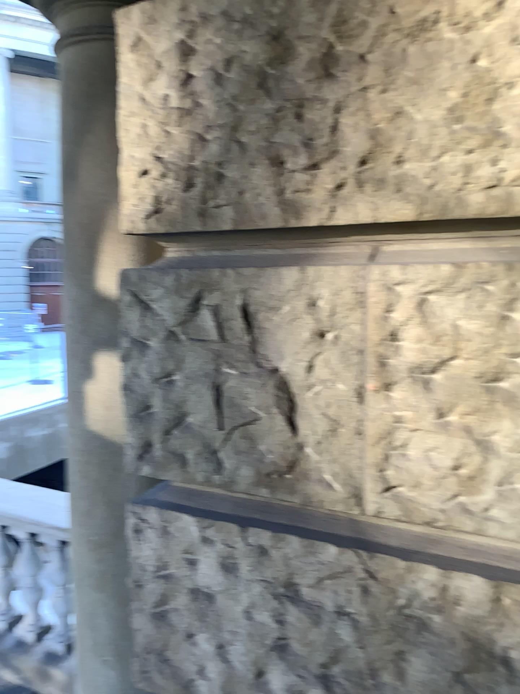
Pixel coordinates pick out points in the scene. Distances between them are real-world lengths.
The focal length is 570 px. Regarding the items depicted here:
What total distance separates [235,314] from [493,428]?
495 millimetres

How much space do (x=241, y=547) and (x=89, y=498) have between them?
84 centimetres

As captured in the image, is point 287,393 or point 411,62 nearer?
point 411,62

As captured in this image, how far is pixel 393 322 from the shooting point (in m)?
0.96

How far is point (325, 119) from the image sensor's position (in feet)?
3.22

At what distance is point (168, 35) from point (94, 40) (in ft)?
2.24

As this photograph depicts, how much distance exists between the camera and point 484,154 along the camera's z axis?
0.88 m

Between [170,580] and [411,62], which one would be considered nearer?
[411,62]

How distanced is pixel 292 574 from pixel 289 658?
0.56ft

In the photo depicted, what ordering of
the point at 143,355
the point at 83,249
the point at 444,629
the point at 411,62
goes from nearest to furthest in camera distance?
1. the point at 411,62
2. the point at 444,629
3. the point at 143,355
4. the point at 83,249

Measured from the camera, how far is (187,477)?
3.90 ft

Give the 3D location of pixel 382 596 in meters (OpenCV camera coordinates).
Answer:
(0.22, 0.46, 1.02)

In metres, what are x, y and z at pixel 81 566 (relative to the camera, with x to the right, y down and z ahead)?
(-0.57, 0.73, 1.84)

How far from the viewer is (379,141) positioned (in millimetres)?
949

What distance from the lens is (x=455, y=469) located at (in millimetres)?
946

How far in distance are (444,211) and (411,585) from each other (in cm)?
64

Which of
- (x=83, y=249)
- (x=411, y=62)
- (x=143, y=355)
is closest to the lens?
(x=411, y=62)

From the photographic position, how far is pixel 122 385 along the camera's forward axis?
1.23m

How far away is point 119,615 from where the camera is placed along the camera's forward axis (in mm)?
1835

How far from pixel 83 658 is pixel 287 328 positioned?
4.91 ft

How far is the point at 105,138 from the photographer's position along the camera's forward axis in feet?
5.49

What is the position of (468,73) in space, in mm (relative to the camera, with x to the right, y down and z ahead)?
(321, -407, 879)

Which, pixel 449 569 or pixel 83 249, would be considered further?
pixel 83 249
